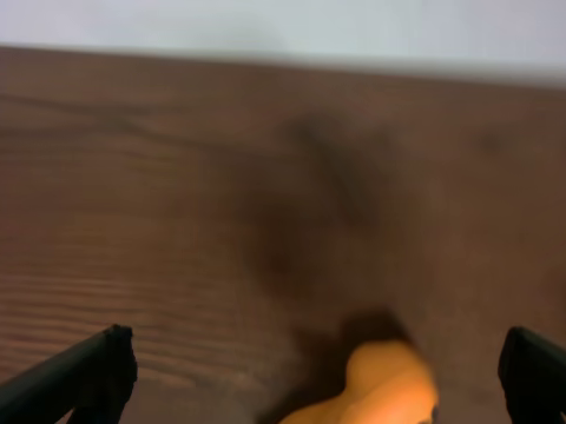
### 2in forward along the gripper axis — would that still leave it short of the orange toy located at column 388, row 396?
yes

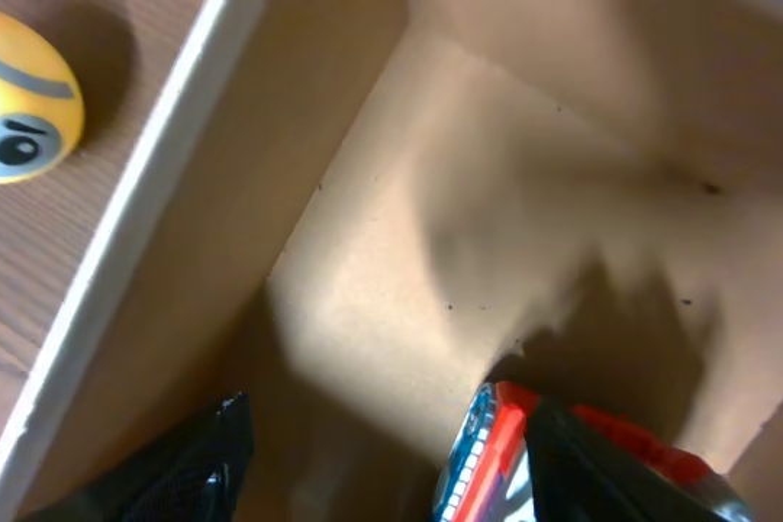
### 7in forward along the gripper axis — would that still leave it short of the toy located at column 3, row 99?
no

